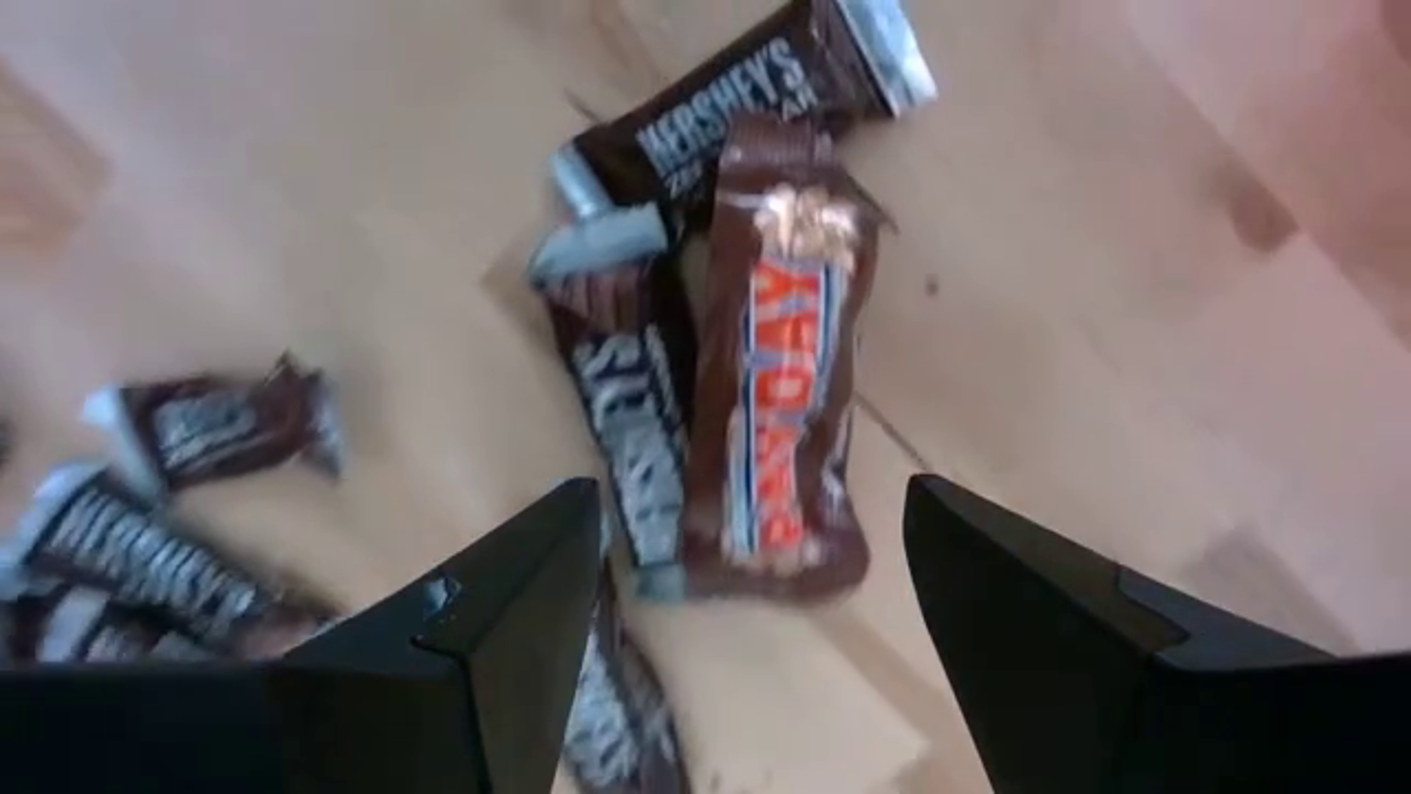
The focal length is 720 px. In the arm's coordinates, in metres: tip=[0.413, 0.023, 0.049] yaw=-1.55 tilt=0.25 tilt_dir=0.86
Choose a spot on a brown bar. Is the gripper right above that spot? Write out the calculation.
Brown bar: pixel (772, 400)
Going straight down, the gripper lands at: (784, 467)
Offset right in the picture ≈ -0.003 m
Offset up in the picture ≈ 0.013 m
Picture right, in the arm's axes = (cos(yaw), sin(yaw)) = (cos(-1.55), sin(-1.55)) = (0.021, -1.000)
Picture up, in the arm's axes = (-sin(yaw), cos(yaw)) = (1.000, 0.021)
Move = offset right × picture right + offset up × picture up = -0.003 × (0.021, -1.000) + 0.013 × (1.000, 0.021) = (0.013, 0.003) m
New position = tip + move = (0.413, 0.023) + (0.013, 0.003) = (0.426, 0.026) m
Length of the move = √(0.013² + 0.003²) = 0.013 m
Lined up (within 0.02 m)? 0.013 < 0.02, so yes
